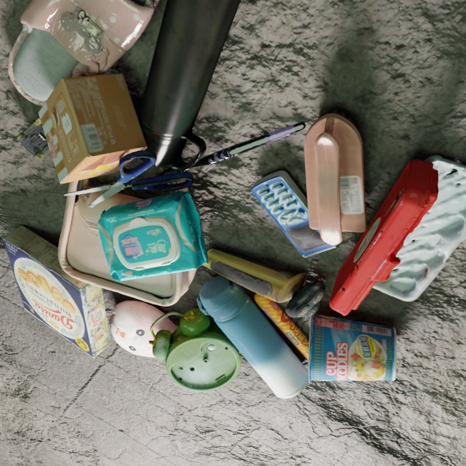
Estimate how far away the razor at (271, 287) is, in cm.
79.8
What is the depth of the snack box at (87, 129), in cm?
68.5
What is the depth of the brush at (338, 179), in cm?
63.7
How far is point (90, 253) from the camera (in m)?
0.758
